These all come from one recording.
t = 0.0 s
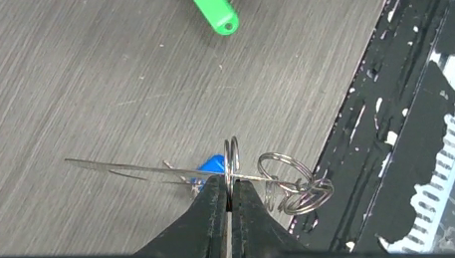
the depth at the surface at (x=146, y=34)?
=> around 388mm
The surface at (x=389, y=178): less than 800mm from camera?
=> yep
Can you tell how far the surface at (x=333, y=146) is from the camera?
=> around 392mm
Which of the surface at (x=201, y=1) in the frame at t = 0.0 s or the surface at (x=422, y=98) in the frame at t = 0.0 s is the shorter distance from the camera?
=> the surface at (x=201, y=1) in the frame at t = 0.0 s
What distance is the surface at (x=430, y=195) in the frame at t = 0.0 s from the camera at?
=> around 394mm
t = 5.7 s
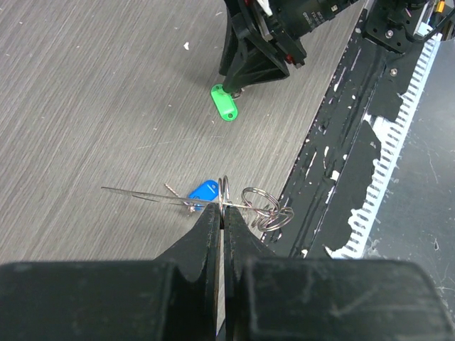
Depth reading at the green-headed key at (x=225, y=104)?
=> around 384mm
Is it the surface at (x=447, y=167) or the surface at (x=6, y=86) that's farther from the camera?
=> the surface at (x=447, y=167)
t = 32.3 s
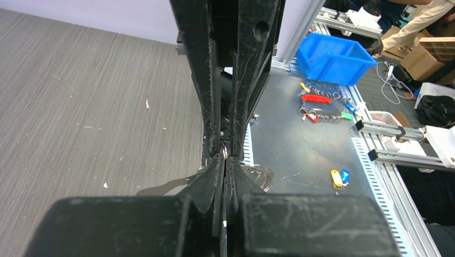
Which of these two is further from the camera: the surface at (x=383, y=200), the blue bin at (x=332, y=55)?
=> the blue bin at (x=332, y=55)
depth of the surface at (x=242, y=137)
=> around 145mm
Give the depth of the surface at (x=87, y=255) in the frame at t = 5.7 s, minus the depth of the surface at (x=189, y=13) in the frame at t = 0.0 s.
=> -57mm
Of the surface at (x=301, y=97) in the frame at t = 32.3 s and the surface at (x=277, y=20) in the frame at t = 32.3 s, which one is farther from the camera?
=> the surface at (x=301, y=97) in the frame at t = 32.3 s
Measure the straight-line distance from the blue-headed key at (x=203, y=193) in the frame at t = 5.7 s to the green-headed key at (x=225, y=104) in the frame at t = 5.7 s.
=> around 114mm
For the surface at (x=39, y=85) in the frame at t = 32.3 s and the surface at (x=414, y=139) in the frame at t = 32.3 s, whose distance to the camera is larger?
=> the surface at (x=414, y=139) in the frame at t = 32.3 s
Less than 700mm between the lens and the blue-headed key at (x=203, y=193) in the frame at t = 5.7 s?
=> yep
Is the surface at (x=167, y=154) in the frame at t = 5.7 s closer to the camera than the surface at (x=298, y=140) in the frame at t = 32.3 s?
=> yep
